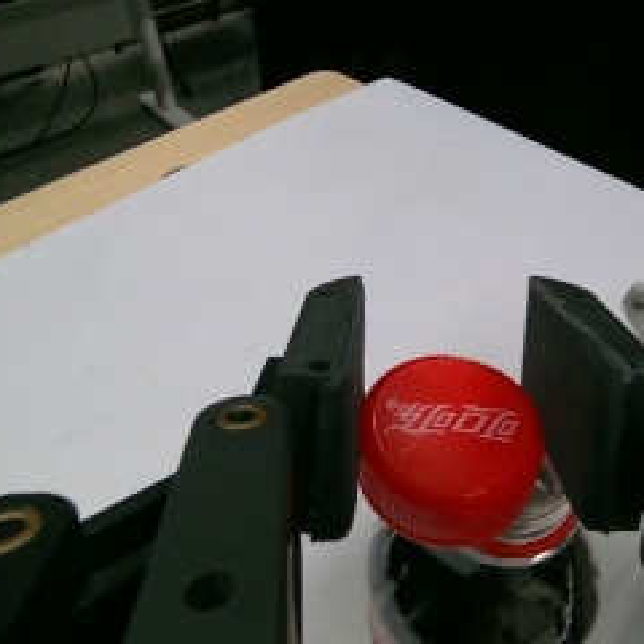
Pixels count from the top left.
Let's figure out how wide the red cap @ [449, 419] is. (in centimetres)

Somewhere near 2.8cm.

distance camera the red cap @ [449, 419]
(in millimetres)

Roughly 94mm from the viewpoint.

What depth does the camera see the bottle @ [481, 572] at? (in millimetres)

133mm or so.

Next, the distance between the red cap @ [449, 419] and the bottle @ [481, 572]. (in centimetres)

Roughly 5.8cm in a straight line.

